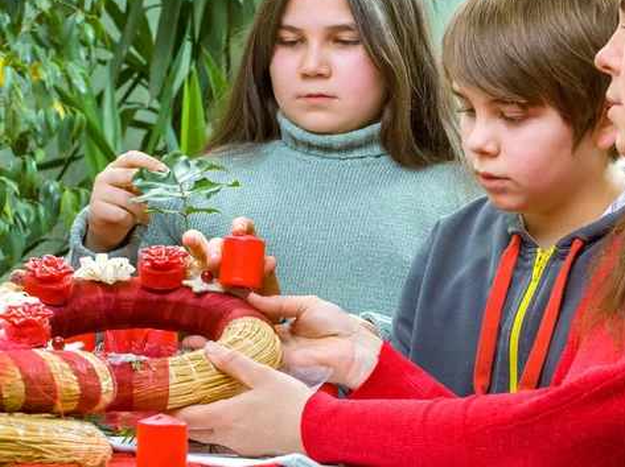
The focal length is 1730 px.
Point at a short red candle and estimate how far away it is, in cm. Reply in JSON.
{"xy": [242, 261], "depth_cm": 164.5}
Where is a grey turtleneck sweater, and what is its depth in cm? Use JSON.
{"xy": [319, 214], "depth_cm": 228.5}
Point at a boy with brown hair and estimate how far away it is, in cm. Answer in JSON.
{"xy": [525, 178], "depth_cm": 180.9}
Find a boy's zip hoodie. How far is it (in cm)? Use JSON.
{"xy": [475, 300], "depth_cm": 192.1}
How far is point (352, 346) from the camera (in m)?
1.729
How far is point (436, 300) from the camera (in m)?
1.947
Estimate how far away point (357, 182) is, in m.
2.306
